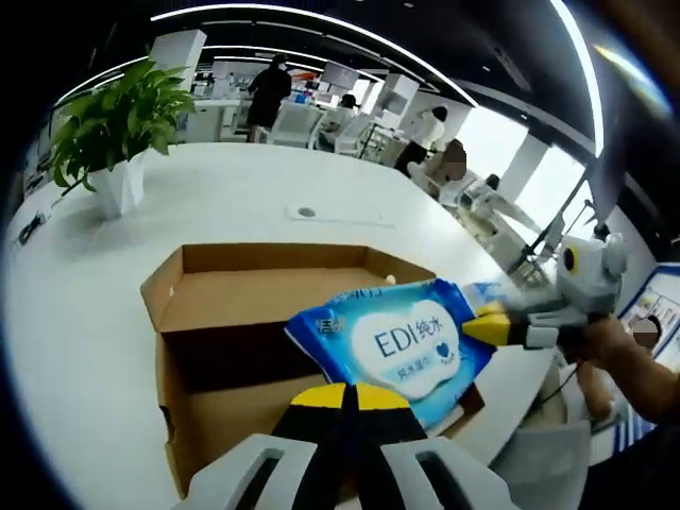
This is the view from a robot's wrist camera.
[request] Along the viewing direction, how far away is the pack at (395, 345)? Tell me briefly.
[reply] Measured from the camera, the pack at (395, 345) is 15.5cm away.
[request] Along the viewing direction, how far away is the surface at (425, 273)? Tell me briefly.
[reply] Measured from the camera, the surface at (425, 273) is 29.1cm away.
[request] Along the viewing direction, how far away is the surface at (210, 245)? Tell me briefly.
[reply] Measured from the camera, the surface at (210, 245) is 26.2cm away.
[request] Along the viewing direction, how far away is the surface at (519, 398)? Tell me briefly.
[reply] Measured from the camera, the surface at (519, 398) is 32.0cm away.
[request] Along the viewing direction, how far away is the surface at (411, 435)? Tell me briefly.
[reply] Measured from the camera, the surface at (411, 435) is 6.1cm away.
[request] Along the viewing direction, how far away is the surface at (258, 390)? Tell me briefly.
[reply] Measured from the camera, the surface at (258, 390) is 21.1cm away.
